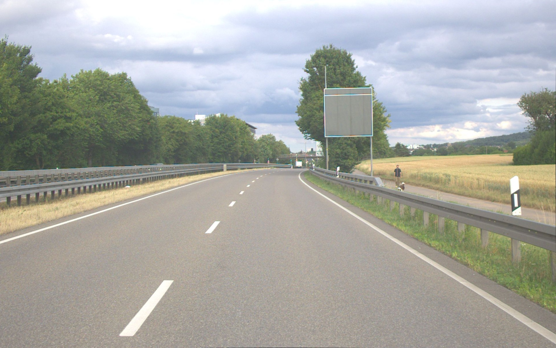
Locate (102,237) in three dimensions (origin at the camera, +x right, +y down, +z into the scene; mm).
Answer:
(-3270, 1247, 18713)

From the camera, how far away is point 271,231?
794 inches

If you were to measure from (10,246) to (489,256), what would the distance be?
7.83 meters

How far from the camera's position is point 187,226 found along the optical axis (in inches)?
854

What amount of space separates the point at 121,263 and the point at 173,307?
13.9 ft

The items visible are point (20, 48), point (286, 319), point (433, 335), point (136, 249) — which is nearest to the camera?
point (433, 335)

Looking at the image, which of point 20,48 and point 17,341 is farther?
point 20,48

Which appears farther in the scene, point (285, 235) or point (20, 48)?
point (20, 48)

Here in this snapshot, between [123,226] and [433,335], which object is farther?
[123,226]

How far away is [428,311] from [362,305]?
73 centimetres

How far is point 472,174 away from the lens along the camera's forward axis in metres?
71.1

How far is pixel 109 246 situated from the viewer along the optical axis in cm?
1689

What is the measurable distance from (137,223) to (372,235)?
233 inches

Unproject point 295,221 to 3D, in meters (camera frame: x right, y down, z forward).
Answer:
(0.46, 1.21, 23.82)

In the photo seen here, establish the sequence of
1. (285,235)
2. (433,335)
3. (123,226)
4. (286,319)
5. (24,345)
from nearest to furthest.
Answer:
(24,345) < (433,335) < (286,319) < (285,235) < (123,226)

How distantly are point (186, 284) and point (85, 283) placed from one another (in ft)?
3.96

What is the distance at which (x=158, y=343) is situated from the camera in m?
8.07

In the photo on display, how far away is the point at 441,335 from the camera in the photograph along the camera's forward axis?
8.44 metres

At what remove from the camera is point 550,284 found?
1186cm

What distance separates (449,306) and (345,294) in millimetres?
1328

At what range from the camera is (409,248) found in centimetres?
1662

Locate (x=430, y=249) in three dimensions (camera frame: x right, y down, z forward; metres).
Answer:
(2.57, 1.30, 16.52)

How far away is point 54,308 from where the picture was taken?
992 cm
